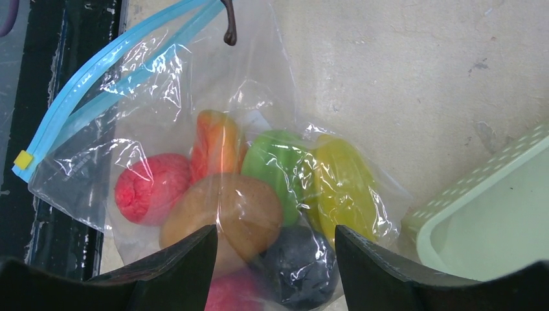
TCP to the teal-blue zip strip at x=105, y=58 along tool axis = 4.4 inches
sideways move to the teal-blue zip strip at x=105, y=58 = 4.7 inches to the left
